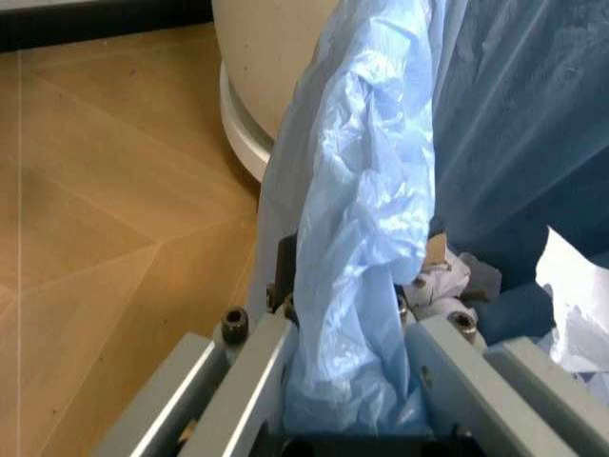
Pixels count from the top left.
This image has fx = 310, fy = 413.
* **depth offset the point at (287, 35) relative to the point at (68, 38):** -333 millimetres.
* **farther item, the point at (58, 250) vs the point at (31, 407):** The point at (58, 250).
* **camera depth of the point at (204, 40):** 757 millimetres.
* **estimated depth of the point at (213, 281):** 507 millimetres.
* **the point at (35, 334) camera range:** 438 millimetres.
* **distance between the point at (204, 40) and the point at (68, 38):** 289 millimetres.
